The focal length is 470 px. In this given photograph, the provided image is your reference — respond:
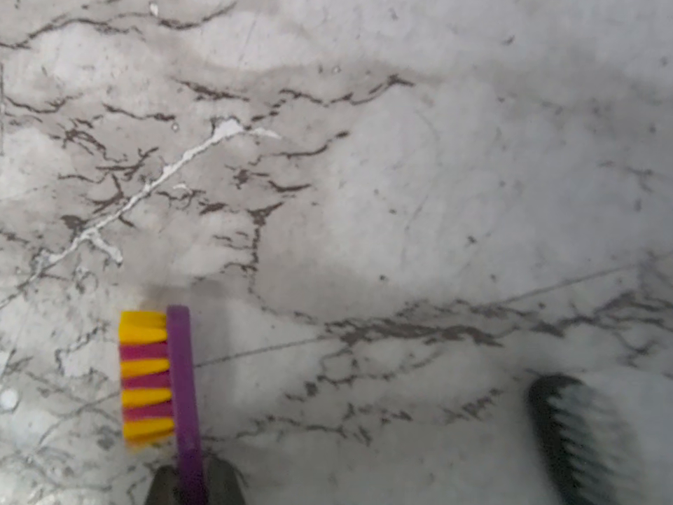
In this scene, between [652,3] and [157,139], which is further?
[652,3]

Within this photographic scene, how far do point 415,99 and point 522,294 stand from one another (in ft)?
0.138

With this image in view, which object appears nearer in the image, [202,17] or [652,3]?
[202,17]

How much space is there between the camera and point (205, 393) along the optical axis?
0.094 metres

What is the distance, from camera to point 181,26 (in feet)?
0.313

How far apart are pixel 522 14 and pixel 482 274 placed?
5.1cm

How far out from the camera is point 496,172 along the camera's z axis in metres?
0.109

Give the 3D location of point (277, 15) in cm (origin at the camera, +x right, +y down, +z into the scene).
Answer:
(-1.3, -4.8, 10.0)

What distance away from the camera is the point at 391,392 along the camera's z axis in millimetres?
102

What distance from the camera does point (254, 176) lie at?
98mm

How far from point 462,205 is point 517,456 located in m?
0.046

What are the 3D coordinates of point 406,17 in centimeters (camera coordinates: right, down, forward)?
(1.3, -4.6, 10.6)

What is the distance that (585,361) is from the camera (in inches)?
4.35

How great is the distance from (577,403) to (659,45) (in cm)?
6.9

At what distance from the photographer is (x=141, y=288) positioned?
92 mm

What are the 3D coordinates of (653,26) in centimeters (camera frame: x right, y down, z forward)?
(6.1, -4.3, 11.7)

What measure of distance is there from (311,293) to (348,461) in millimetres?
32

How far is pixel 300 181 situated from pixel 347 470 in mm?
55

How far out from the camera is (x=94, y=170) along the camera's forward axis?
0.090 meters

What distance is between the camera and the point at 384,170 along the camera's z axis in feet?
0.340
